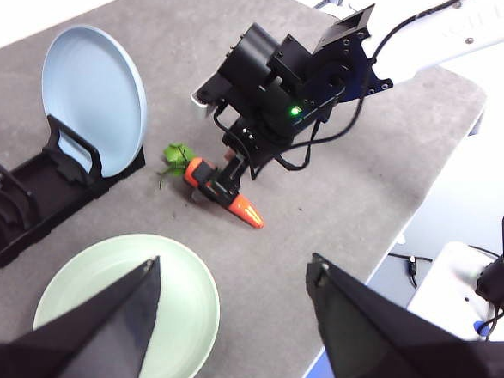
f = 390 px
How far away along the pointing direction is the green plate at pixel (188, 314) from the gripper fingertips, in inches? About 10.2 in
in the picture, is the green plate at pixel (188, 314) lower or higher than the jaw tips Lower
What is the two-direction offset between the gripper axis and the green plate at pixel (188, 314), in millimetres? Left by 55 mm and down by 225 mm
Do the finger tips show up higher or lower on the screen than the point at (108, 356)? Higher
